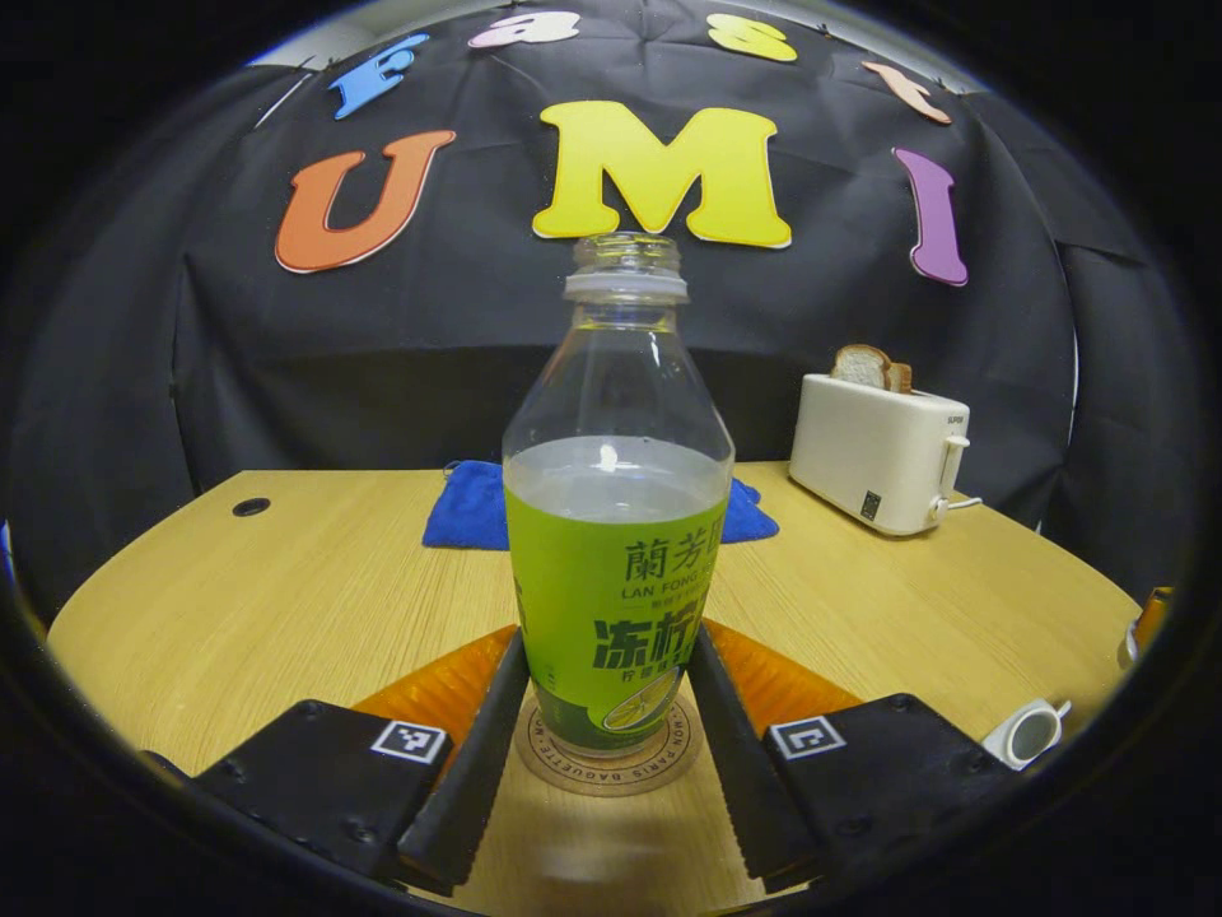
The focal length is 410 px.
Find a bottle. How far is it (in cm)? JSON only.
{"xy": [618, 447], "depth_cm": 8.4}
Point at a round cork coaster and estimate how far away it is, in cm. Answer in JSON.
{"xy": [639, 772], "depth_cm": 12.1}
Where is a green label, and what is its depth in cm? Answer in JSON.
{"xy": [611, 577], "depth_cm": 8.6}
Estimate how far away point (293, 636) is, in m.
0.18
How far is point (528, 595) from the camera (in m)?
0.10
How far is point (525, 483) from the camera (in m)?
0.09
